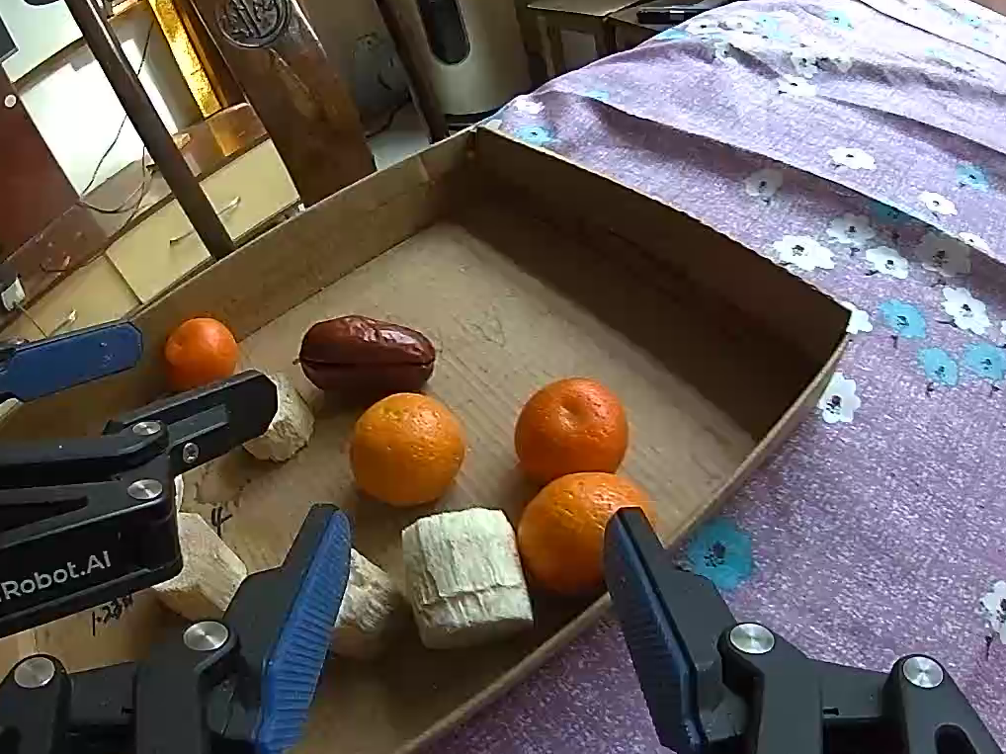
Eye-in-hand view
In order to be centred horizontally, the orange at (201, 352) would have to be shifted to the right.
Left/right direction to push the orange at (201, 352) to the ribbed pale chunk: right.
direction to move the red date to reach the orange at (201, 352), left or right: left
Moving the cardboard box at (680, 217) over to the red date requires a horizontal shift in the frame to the left.
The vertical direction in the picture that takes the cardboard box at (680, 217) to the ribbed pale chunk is down.
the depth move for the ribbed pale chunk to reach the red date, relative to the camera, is farther
